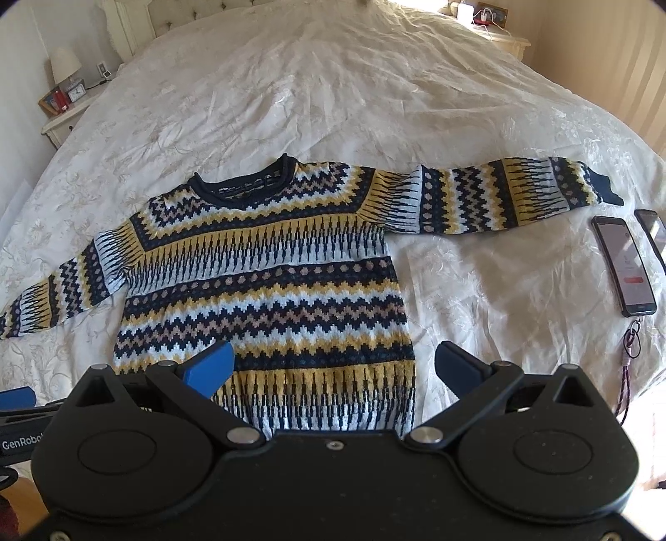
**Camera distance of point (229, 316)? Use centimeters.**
Somewhere near 37 centimeters.

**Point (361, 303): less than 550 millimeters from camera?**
yes

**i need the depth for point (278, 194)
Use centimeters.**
The depth is 48 centimeters.

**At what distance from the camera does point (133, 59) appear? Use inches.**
39 inches.

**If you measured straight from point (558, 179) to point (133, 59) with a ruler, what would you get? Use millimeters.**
1737 millimeters

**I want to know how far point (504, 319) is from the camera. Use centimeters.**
Roughly 35 centimeters from the viewpoint.

